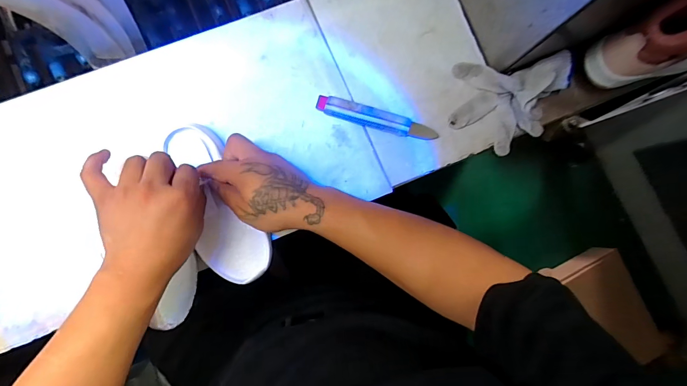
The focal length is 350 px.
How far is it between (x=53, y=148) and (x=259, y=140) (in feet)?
0.868

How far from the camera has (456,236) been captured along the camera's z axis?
383 mm

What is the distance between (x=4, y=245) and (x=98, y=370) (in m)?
0.281

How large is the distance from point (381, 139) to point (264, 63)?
0.624 feet

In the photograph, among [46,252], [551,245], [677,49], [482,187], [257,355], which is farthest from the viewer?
[482,187]

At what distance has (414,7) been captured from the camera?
49.2 cm

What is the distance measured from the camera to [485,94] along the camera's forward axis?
493mm

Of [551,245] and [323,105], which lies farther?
[551,245]

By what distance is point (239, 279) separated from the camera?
43.0 centimetres

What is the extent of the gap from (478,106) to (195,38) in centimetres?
39.3

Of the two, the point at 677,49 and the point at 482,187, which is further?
the point at 482,187

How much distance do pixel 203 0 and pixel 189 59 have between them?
121 mm

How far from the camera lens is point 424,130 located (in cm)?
49.0

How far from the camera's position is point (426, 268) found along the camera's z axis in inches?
13.91

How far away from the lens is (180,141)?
0.430 meters

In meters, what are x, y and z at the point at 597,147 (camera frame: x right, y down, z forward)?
(0.813, -0.145, 1.134)

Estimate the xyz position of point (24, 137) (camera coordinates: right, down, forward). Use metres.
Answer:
(-0.411, -0.071, 0.456)

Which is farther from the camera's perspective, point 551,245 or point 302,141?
point 551,245

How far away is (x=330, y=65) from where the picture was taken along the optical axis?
486 millimetres

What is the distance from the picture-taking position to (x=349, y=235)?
0.376 metres

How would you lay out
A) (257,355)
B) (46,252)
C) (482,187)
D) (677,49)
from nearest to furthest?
(257,355), (677,49), (46,252), (482,187)

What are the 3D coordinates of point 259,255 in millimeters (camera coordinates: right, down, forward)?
(-104, 78, 440)

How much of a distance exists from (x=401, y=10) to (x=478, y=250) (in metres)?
0.340
